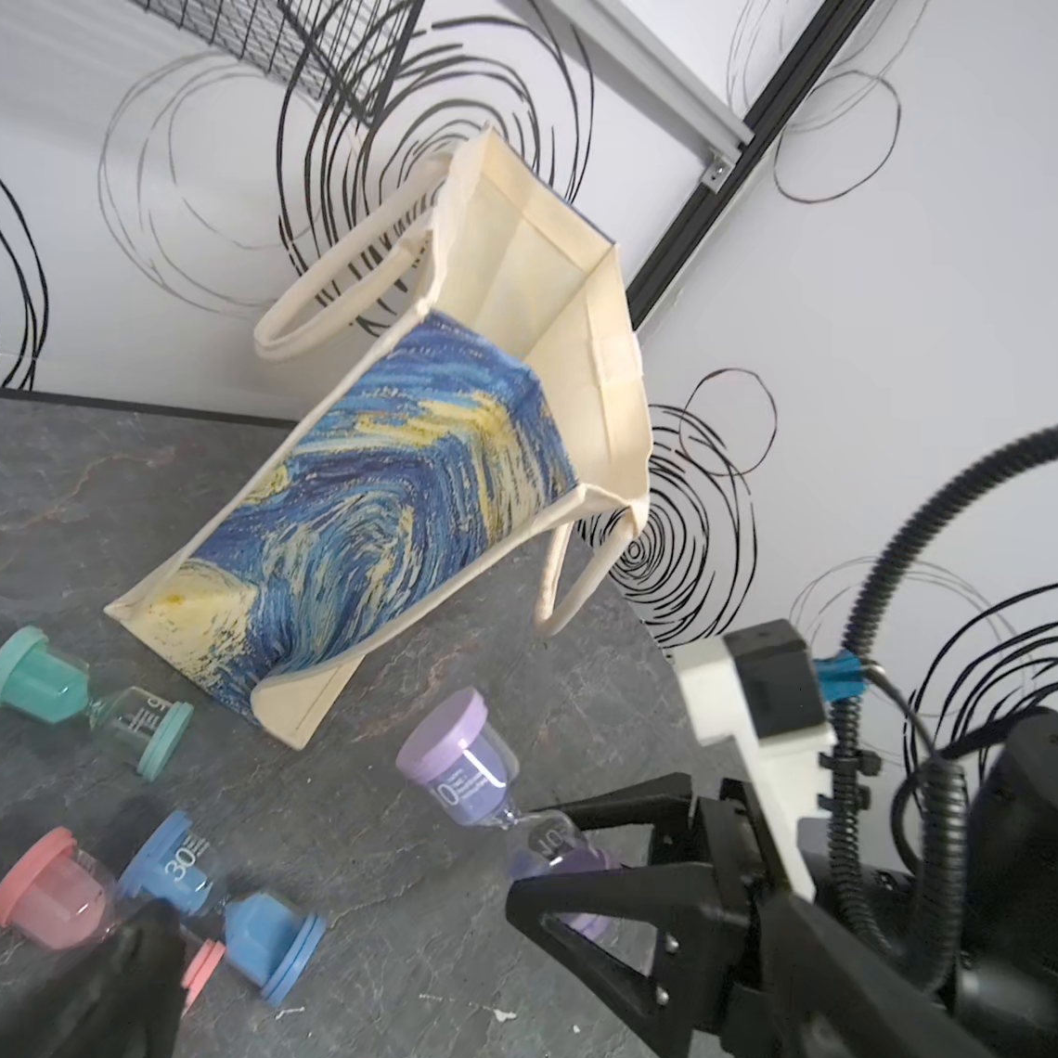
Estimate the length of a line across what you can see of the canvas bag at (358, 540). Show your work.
Actual size: about 43.0 cm
Edges: (228, 705), (600, 236)
Apparent size = sqrt((600 - 228)^2 + (705 - 236)^2) = 599 px
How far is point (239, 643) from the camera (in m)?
0.424
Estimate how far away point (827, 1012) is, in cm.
7.9
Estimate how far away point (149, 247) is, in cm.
50.5
